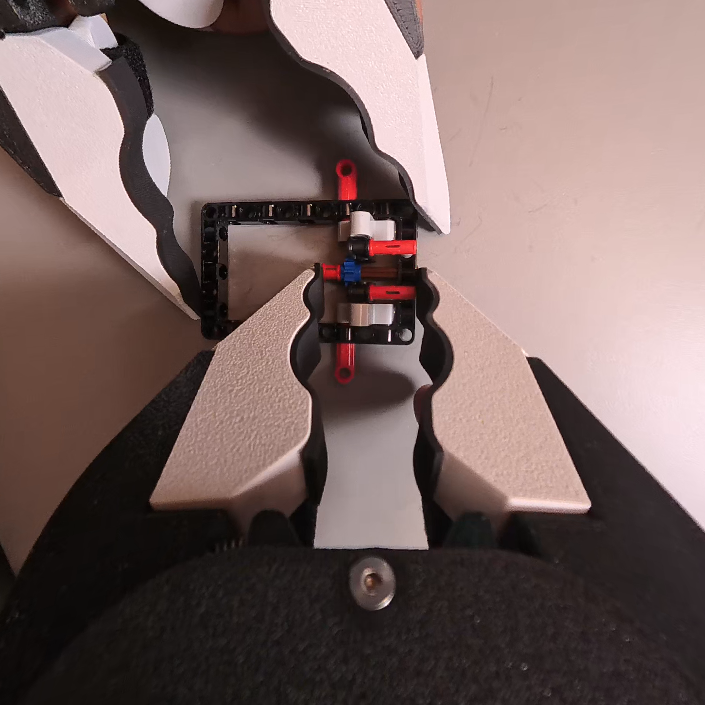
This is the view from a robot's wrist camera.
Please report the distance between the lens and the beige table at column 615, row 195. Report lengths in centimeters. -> 14
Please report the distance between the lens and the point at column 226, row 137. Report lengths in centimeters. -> 16
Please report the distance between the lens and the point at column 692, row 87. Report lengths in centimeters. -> 13
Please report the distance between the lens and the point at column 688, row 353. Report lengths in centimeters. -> 14
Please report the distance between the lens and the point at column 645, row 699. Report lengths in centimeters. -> 4
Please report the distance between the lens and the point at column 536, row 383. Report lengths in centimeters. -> 8
